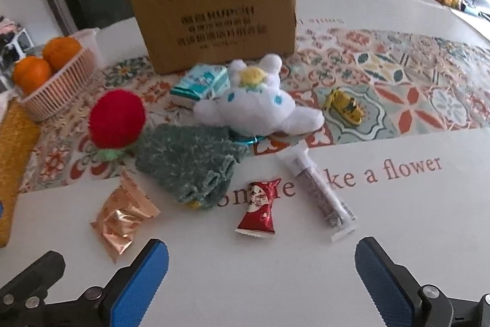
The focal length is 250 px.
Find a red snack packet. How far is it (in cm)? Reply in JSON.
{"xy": [256, 223], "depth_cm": 21.8}
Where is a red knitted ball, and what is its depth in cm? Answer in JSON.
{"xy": [117, 118], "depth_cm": 24.5}
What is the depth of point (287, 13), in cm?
30.0
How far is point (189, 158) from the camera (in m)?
0.243
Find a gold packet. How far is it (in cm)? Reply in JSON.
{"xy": [128, 207], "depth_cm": 21.1}
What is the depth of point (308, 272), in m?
0.205
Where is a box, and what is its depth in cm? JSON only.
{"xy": [229, 9], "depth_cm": 28.5}
